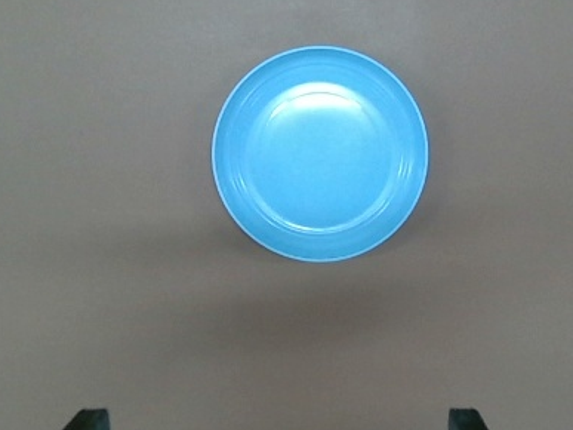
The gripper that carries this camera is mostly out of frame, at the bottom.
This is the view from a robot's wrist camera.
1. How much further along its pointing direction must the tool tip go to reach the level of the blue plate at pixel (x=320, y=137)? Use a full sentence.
The forward distance from the fingertips along the gripper's axis to the blue plate at pixel (x=320, y=137) is 383 millimetres.
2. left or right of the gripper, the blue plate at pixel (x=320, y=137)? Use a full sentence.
Aligning the TCP with the blue plate at pixel (x=320, y=137) requires a shift to the right.
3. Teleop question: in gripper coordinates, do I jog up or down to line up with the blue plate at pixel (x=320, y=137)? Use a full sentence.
For pointing at the blue plate at pixel (x=320, y=137), the required vertical shift in the tool frame is up.
